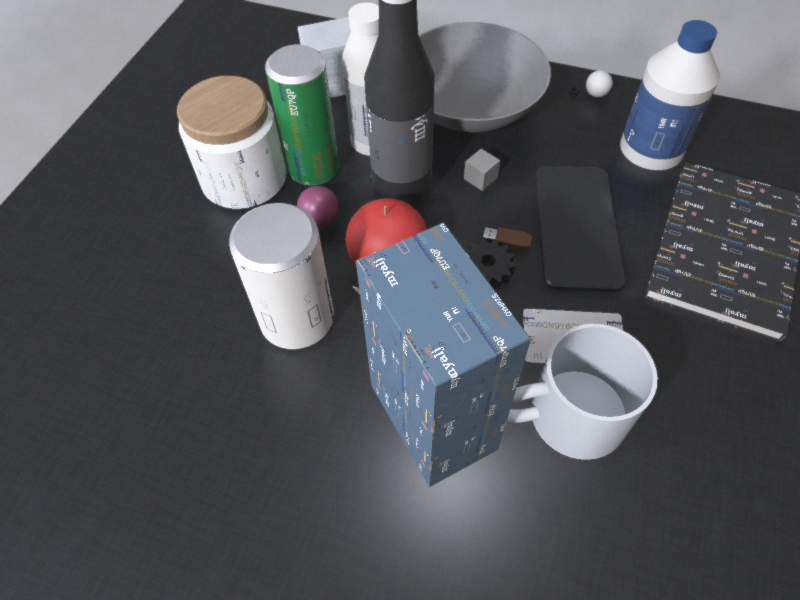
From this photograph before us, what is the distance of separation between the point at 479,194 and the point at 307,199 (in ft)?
0.574

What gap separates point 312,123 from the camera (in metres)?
0.606

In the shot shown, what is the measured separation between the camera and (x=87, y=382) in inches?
21.98

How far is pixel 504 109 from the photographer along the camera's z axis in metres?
0.728

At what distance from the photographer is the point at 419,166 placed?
612 millimetres

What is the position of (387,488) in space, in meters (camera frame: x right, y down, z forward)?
(-0.010, 0.144, 0.504)

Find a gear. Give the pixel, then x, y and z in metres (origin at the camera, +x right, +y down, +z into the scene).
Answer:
(495, 258), at (0.088, -0.038, 0.606)

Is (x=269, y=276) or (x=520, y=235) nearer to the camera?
(x=269, y=276)

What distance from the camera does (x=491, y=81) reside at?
0.753 meters

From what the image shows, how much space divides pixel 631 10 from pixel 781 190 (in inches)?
65.07

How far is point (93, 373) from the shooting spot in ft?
1.847

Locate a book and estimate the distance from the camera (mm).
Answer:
(729,251), 606 mm

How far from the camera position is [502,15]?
205.0 centimetres

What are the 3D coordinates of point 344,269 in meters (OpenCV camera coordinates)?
(-0.052, -0.029, 0.618)

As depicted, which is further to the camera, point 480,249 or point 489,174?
point 489,174

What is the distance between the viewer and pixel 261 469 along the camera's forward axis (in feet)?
1.686

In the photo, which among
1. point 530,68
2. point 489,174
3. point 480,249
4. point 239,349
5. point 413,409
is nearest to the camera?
point 413,409

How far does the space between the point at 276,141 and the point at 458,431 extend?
0.348 meters

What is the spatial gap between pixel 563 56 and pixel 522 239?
4.963 ft
